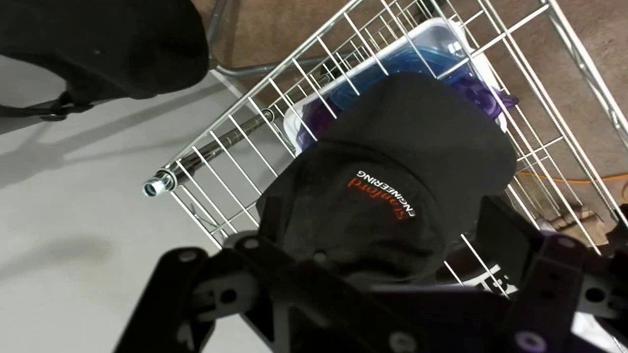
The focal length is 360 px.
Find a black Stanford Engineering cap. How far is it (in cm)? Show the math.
Location: (380, 190)
Endpoints: (325, 135), (456, 238)
Apparent span = √((456 - 325)² + (238 - 135)²) = 167 px
True span ≈ 15.2 cm
Distance = focal length · true span / apparent span = 360 · 15.2 / 167 = 32.8 cm
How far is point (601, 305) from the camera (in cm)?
11.4
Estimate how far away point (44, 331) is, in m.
0.528
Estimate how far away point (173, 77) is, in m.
0.349
